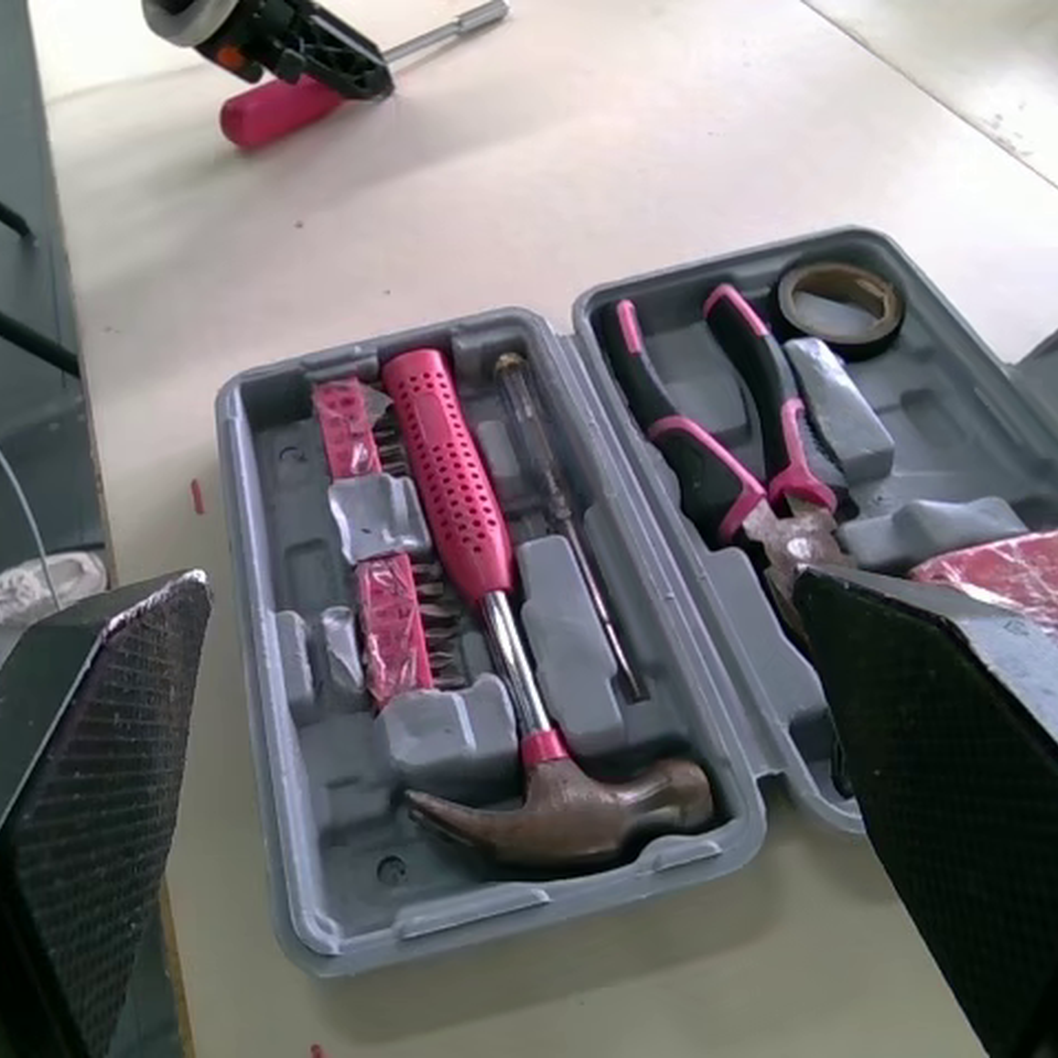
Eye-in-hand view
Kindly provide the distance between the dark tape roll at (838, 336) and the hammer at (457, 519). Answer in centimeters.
About 15.0 centimeters.
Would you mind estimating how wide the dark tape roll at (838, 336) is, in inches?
Around 1.7 inches, I'd say.
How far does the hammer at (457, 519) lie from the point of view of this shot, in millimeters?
I'd estimate 261 millimeters.
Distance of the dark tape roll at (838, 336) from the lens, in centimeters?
29.7 centimeters from the camera.
